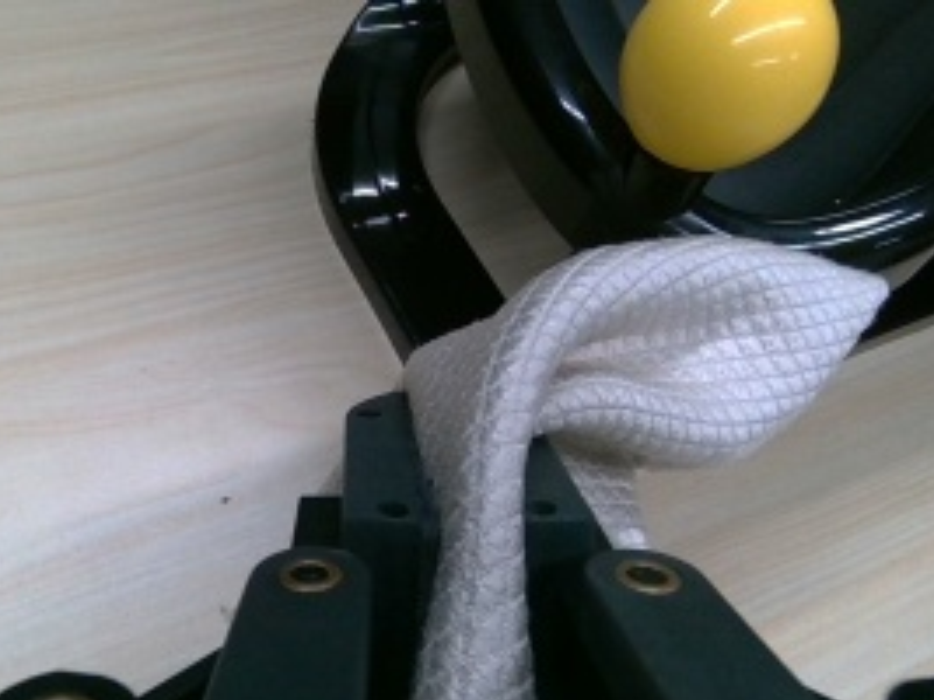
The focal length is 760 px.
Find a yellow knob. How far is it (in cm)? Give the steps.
Position in the image: (729, 61)
Edges: (620, 85), (827, 85)
Apparent span = 827 - 620 = 207 px
True span: about 3.3 cm
Depth = focal length * true span / apparent span = 760 * 3.3 / 207 = 12.1 cm
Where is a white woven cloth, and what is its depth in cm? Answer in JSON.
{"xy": [669, 344], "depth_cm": 11.8}
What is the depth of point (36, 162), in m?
0.273
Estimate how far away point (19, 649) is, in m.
0.191
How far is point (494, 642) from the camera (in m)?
0.077
